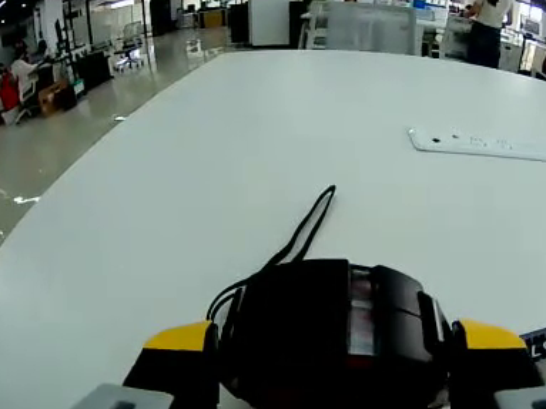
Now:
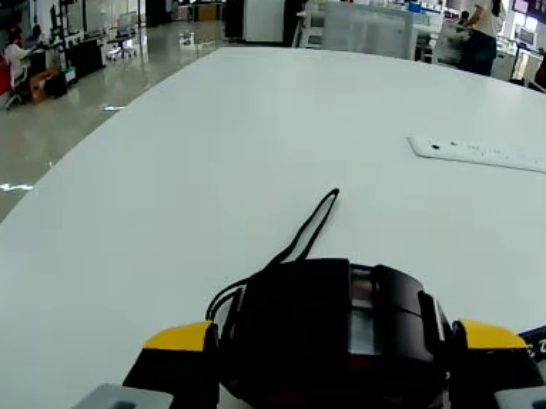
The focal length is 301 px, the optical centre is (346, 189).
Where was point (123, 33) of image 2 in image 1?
[129, 43]
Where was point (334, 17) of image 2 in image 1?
[337, 17]
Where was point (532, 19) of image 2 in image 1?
[537, 9]
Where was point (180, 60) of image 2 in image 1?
[188, 67]
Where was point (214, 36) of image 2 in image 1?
[221, 42]
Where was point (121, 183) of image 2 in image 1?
[126, 190]
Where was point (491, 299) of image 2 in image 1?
[493, 295]
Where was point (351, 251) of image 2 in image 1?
[349, 249]
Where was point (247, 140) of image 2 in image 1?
[248, 143]
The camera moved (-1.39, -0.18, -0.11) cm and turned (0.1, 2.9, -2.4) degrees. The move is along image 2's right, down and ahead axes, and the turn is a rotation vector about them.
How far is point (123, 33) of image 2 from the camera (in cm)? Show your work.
Match in image 1: (129, 43)
Lens distortion: too large to triangulate
Depth ≈ 366.2 cm
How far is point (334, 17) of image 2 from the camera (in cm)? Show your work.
Match in image 1: (337, 17)
Lens distortion: too large to triangulate
Depth ≈ 135.4 cm
